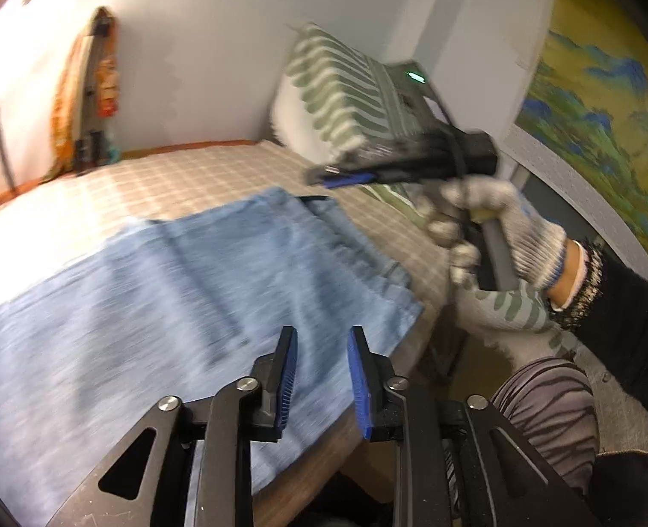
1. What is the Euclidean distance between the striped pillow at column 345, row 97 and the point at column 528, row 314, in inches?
About 26.4 in apart.
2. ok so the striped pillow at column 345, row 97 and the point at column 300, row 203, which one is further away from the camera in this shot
It's the striped pillow at column 345, row 97.
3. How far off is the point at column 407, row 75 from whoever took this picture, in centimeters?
I'd estimate 18.5 cm.
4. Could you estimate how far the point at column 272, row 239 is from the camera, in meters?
0.282 m or so.
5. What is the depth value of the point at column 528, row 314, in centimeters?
Close to 40.0 cm.
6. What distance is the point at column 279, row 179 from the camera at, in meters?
About 0.504 m.
